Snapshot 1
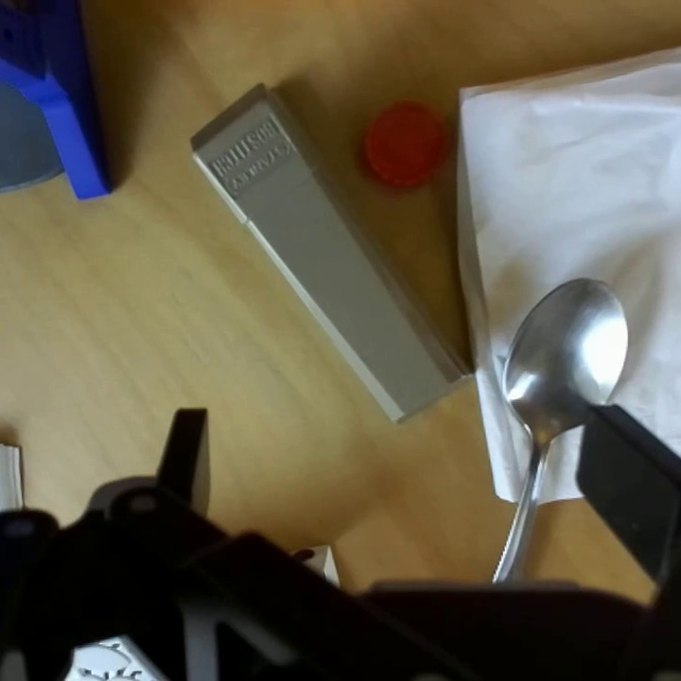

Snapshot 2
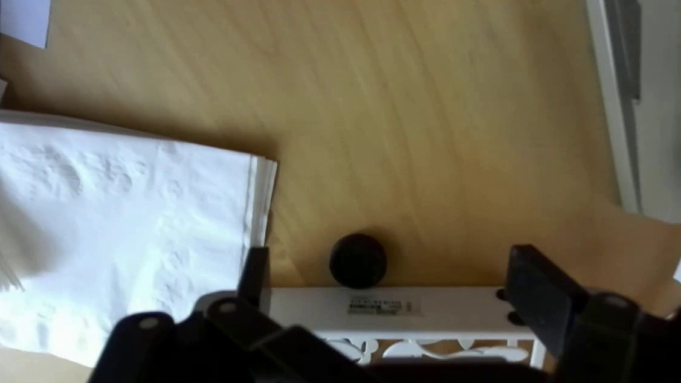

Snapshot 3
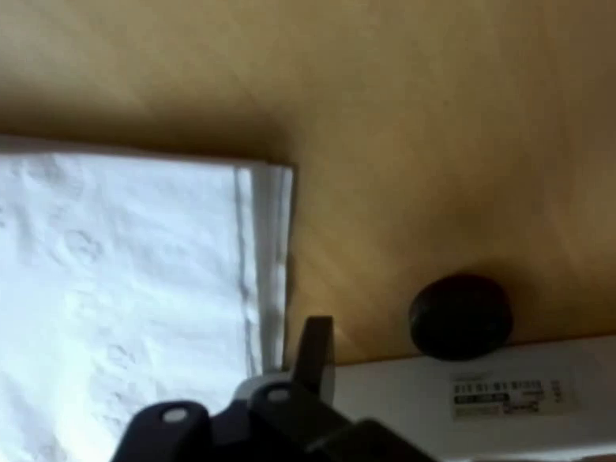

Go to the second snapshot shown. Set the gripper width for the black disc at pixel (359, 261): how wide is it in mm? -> The real width of the black disc at pixel (359, 261) is roughly 31mm.
